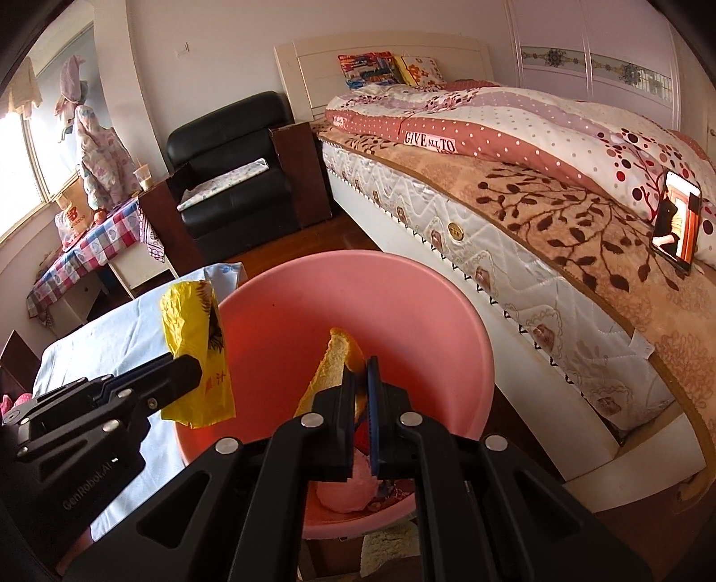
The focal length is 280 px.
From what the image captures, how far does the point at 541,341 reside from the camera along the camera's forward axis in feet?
1.184

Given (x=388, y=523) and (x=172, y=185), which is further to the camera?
(x=172, y=185)

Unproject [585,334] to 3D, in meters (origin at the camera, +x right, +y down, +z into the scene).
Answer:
(0.293, 0.051, 0.267)

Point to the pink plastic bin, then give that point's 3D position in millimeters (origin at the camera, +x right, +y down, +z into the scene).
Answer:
(448, 314), at (67, 14, 200)

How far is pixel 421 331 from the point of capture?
0.248 meters

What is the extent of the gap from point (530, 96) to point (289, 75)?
1.588 meters

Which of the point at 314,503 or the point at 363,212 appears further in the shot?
the point at 363,212

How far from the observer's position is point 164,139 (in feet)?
4.315

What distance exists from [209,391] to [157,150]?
1987 mm

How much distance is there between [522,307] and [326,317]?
1.019 ft

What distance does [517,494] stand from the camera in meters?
0.045

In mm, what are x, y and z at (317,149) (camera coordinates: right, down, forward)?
(-206, -717, 1214)

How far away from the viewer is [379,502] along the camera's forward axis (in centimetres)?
21.4

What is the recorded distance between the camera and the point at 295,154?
1.145 metres

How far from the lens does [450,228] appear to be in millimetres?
506

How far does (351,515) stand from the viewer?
19.6 cm

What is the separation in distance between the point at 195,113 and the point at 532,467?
83.89 inches

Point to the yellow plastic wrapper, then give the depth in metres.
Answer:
(197, 340), 0.135 metres

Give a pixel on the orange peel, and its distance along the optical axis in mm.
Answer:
(329, 372), 113 mm
